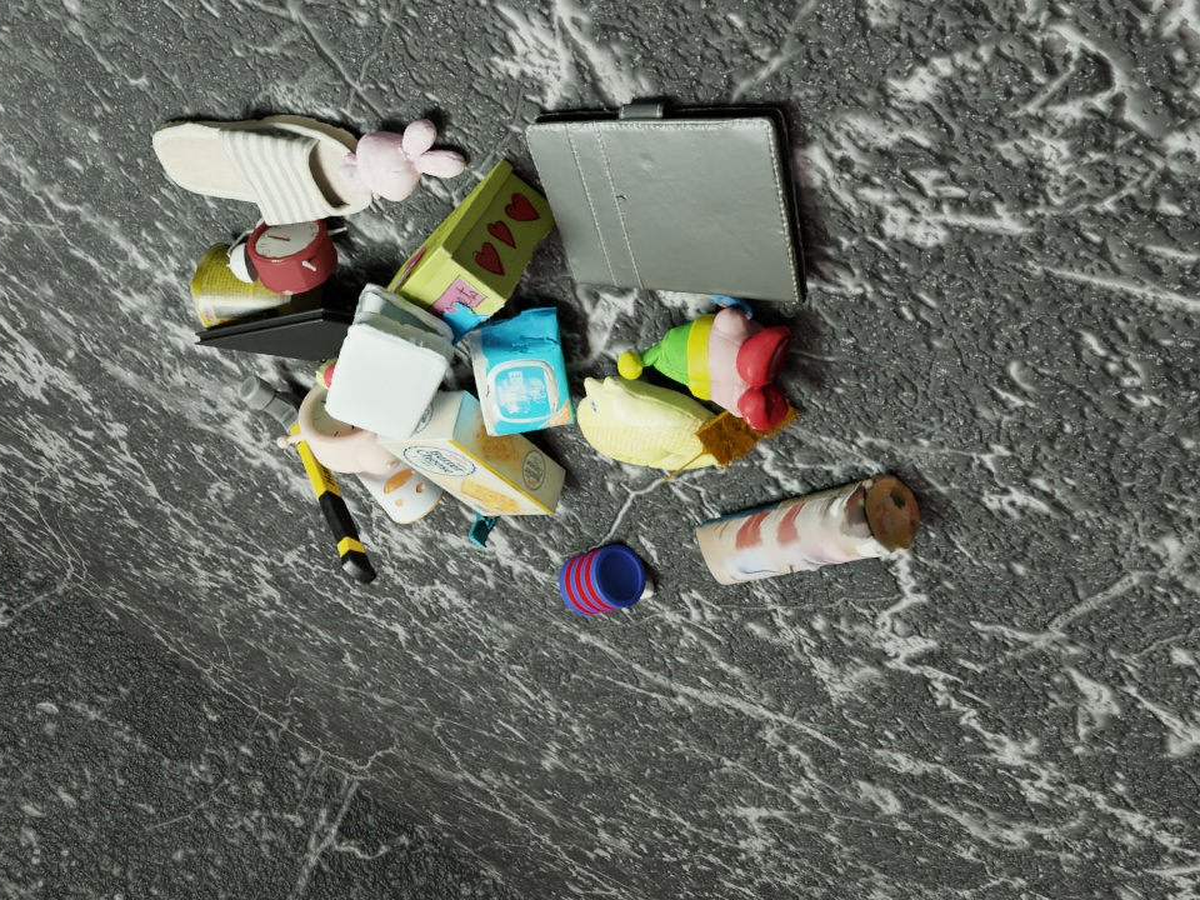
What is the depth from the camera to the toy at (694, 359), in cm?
96.8
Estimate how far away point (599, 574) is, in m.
1.340
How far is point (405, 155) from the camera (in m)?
0.976
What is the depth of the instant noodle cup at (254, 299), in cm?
124.2
